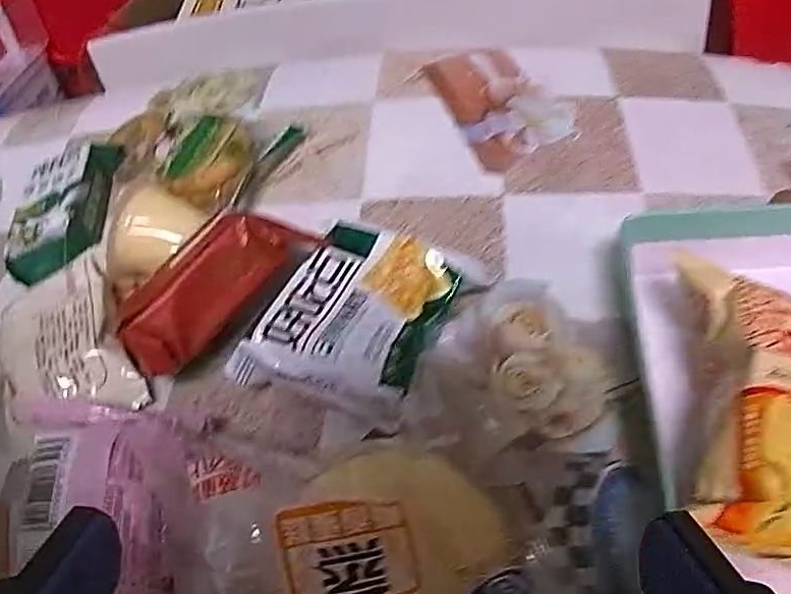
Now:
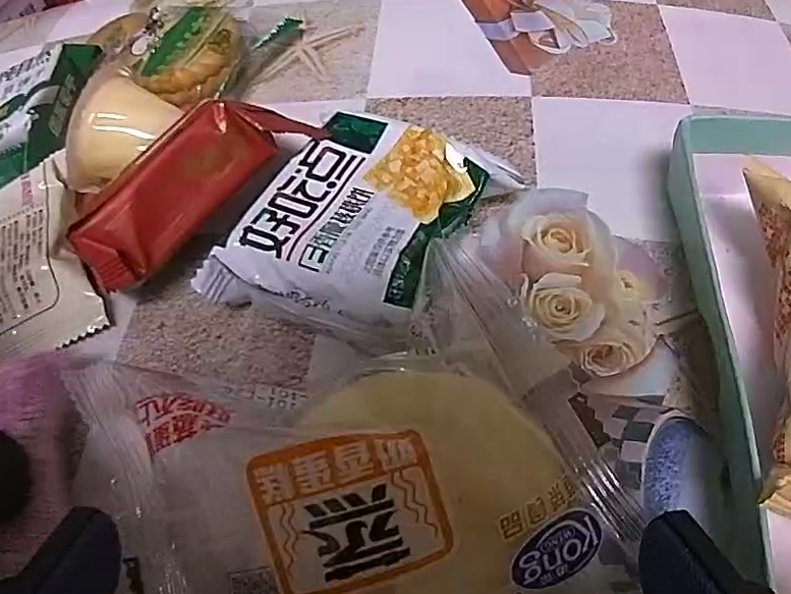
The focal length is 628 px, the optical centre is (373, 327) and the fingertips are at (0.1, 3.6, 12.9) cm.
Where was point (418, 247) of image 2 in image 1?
[406, 338]
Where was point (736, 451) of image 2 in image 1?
[665, 493]
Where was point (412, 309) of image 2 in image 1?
[402, 389]
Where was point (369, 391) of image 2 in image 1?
[364, 469]
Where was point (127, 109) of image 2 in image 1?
[157, 213]
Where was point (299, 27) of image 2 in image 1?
[301, 133]
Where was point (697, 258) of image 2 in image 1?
[638, 336]
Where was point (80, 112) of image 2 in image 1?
[117, 216]
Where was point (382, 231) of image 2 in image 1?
[376, 328]
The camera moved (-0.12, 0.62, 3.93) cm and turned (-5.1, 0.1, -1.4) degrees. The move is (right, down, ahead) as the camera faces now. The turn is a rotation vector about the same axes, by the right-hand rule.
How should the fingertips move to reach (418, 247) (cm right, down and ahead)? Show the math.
In image 1: (406, 338)
Lens distortion: small
Corrected for the turn = (406, 338) rotated by (5.1, -0.1, 1.4) degrees = (405, 283)
Disparity in y = 283 − 247 = 36 px
Pixels from centre = 283 − 327 = -44 px
Depth = (focal length × move down − pixels from centre × move ahead) / disparity = (628 × 0.62 − (-44) × 3.93) / 36 = (389.36 − (-172.92)) / 36 = 562.28 / 36 = 15.6 cm
Right of the camera = (x − centre x) × depth / focal length = (418 − 373) × 15.6 / 628 = 1.1 cm
Down from the camera = (y − centre y) × depth / focal length = (247 − 327) × 15.6 / 628 = -2.0 cm
From the fingertips = (right, down, depth) − fingertips = (1.1, -2.0, 15.6) − (0.1, 3.6, 12.9) = (1.0, -5.6, 2.7) cm
Between the fingers? no
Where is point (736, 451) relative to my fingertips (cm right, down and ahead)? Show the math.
In image 1: (665, 493)
Lens distortion: too large to triangulate
Estimated depth ≈ 11.8 cm
Right of the camera ≈ 7.9 cm
Down from the camera ≈ 2.7 cm
From the fingertips = (right, down, depth) − fingertips = (7.9, 2.7, 11.8) − (0.1, 3.6, 12.9) = (7.8, -0.9, -1.1) cm
Between the fingers? no
